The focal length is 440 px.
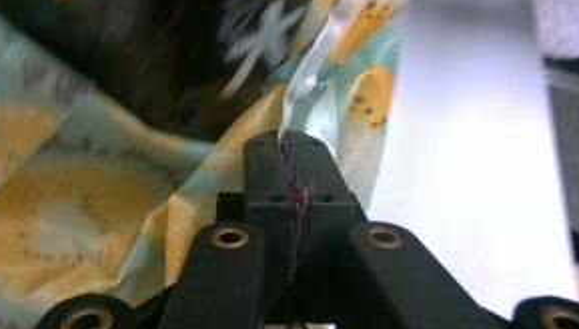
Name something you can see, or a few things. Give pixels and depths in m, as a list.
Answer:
- bag [117, 215]: 0.150 m

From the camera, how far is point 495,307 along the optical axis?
7.73 inches

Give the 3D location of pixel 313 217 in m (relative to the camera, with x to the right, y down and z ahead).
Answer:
(0.004, 0.010, 0.081)

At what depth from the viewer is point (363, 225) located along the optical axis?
0.08 metres

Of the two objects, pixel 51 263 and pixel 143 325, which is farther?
pixel 51 263

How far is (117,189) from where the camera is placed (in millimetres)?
147

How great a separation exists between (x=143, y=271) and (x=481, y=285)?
147 mm

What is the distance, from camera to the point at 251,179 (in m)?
0.09

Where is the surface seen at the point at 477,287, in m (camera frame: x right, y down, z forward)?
(0.081, 0.053, 0.199)

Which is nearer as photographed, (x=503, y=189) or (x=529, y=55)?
(x=503, y=189)

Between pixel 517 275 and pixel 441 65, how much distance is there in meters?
0.12

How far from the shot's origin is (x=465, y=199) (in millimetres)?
222

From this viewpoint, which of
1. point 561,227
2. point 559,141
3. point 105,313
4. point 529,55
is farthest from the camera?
point 559,141

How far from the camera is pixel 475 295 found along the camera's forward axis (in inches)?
7.78

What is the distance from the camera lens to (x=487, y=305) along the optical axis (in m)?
0.20

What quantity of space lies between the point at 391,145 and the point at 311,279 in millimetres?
160

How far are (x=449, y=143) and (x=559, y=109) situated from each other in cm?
104.7

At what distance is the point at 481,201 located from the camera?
0.732ft
